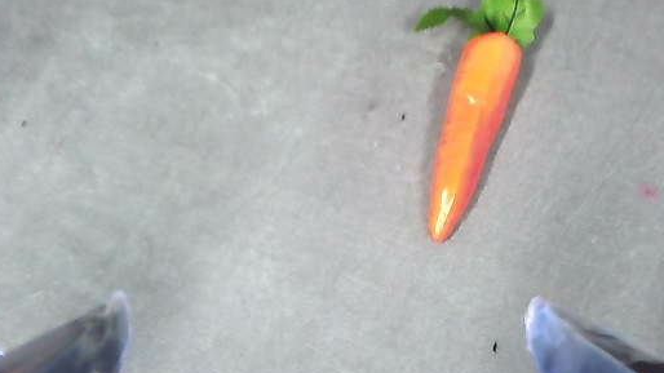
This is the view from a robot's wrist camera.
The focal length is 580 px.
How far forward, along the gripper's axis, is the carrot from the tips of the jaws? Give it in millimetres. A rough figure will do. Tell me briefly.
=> About 293 mm along the axis.
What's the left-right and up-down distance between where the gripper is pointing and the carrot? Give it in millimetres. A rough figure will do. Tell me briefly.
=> Correction is 119 mm to the right and 49 mm up.
